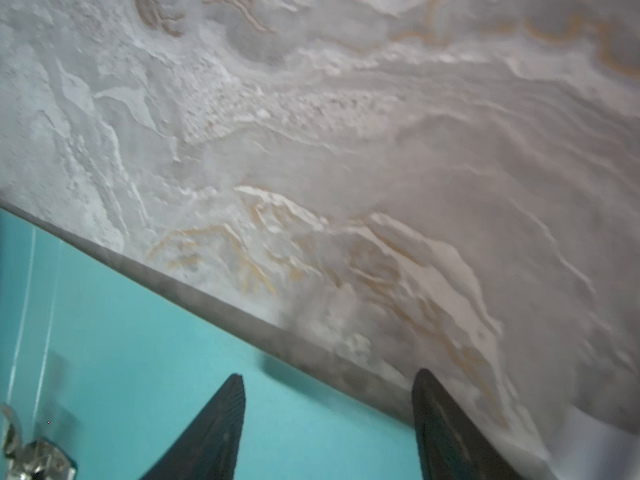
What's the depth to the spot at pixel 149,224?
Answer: 12.5 centimeters.
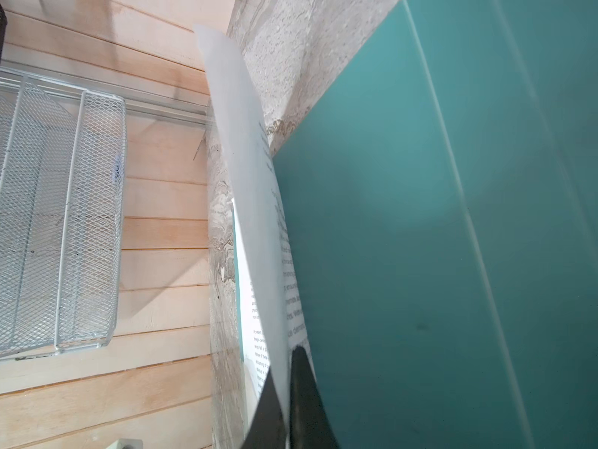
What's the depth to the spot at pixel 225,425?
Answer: 30.1 centimeters.
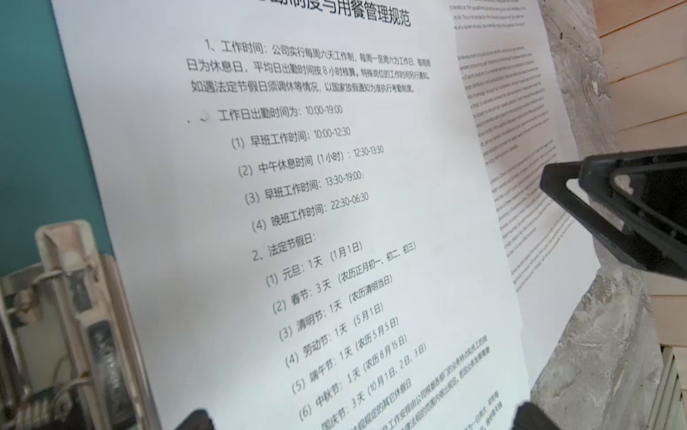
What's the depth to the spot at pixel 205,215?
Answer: 13.0 centimeters.
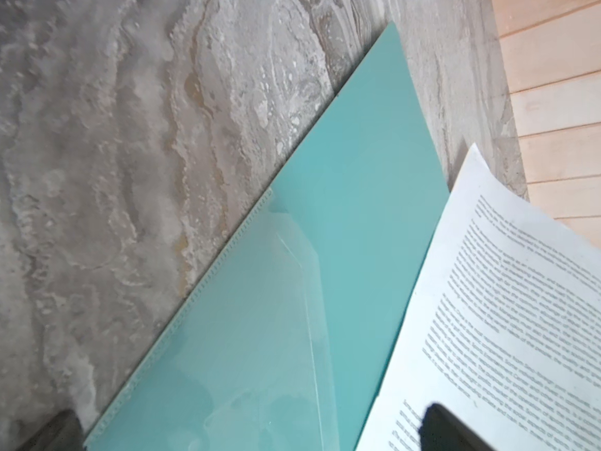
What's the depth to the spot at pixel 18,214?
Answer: 7.9 centimeters.
